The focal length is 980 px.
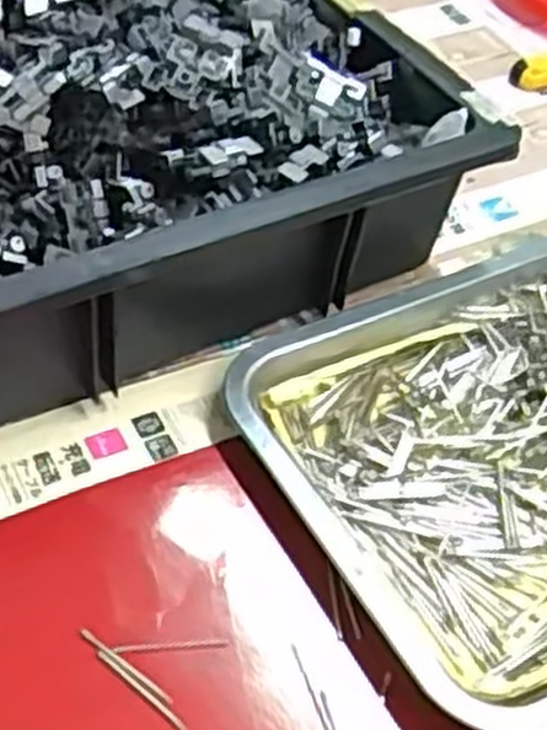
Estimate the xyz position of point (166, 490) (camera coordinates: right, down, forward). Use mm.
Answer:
(-46, 55, 421)

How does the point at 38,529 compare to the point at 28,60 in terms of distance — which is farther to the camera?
the point at 28,60

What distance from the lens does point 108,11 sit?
0.51m

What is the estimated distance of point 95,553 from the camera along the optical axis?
39.3cm

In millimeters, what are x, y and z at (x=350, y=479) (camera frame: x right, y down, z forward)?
(34, 51, 427)

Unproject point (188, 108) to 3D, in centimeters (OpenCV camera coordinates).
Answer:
(-4.0, -12.1, 46.7)

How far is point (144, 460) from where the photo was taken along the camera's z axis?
17.22 inches

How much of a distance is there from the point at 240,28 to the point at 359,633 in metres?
0.30

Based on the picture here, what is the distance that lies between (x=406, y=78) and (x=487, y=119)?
6.4cm

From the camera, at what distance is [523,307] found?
51.5 cm

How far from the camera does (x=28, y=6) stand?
491 mm

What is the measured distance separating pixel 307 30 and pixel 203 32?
8.7cm

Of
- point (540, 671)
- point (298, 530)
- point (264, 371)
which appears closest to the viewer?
point (540, 671)

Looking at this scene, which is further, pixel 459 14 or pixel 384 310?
pixel 459 14

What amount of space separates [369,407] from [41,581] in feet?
0.57

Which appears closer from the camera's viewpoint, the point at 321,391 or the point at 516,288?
the point at 321,391

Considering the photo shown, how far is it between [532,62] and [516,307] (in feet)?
0.82

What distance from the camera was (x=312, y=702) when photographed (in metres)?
0.36

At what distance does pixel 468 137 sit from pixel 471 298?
3.35 inches

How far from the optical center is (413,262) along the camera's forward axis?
1.783ft

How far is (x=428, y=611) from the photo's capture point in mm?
392

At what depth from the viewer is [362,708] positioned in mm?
363

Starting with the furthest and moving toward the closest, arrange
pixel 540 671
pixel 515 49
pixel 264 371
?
pixel 515 49 > pixel 264 371 > pixel 540 671
